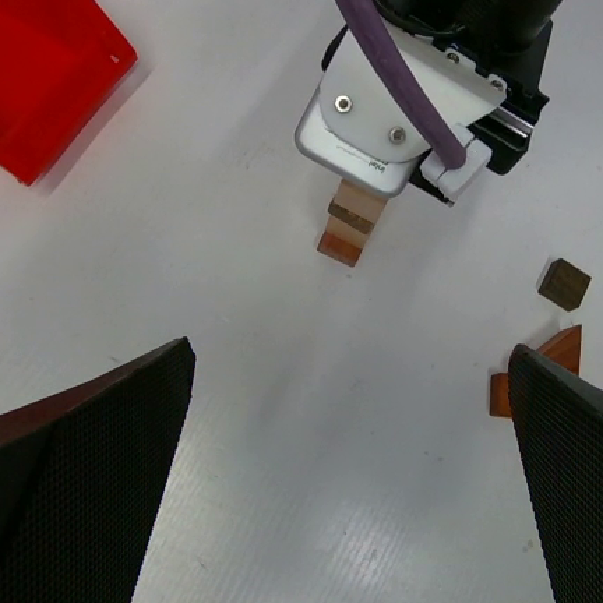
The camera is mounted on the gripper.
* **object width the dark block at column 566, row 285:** 3.5 centimeters
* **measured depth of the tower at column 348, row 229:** 36.6 centimeters
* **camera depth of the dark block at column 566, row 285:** 41.6 centimeters
